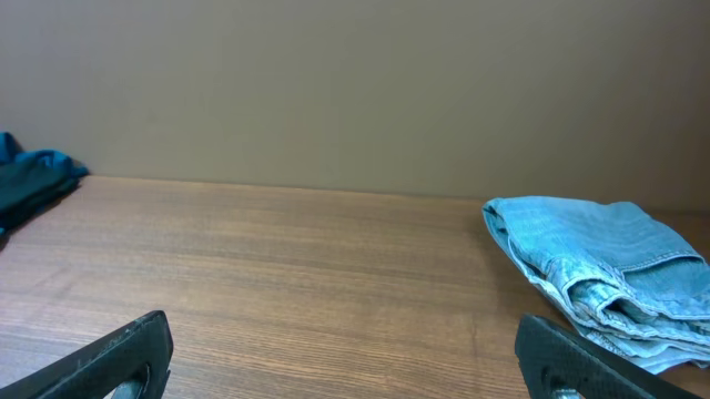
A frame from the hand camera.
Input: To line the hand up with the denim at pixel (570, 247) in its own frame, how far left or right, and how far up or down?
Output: right: 0.225 m; down: 0.129 m
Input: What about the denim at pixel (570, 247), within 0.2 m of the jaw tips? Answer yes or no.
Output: no
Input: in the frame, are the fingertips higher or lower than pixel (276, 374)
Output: higher
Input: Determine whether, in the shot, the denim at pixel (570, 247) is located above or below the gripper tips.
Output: above
